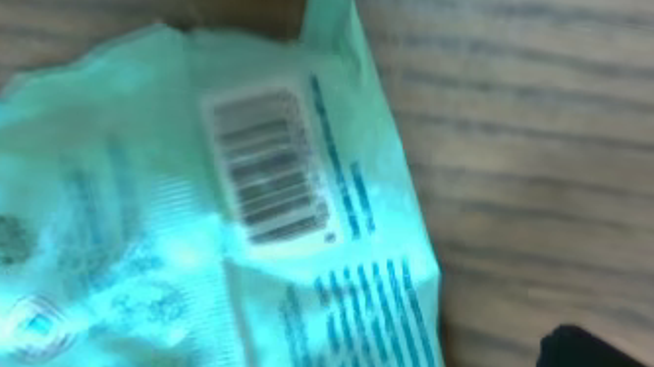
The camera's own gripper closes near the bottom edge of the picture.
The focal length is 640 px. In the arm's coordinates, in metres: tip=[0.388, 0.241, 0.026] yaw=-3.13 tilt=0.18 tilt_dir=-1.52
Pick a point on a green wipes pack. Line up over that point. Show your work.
Green wipes pack: at (169, 210)
Where the gripper would land: (271, 312)
Offset right in the picture ≈ -0.017 m
Offset up in the picture ≈ 0.018 m
Picture right, in the arm's axes = (cos(yaw), sin(yaw)) = (cos(-3.13), sin(-3.13)) = (-1.000, -0.012)
Picture up, in the arm's axes = (-sin(yaw), cos(yaw)) = (0.012, -1.000)
Move = offset right * picture right + offset up * picture up = -0.017 * (-1.000, -0.012) + 0.018 * (0.012, -1.000) = (0.017, -0.018) m
Goal = tip + move = (0.388, 0.241) + (0.017, -0.018) = (0.405, 0.223) m
Length of the move = sqrt(0.017^2 + (-0.018)^2) = 0.025 m
Lined up to begin with (within 0.02 m)? 0.025 >= 0.02, so no
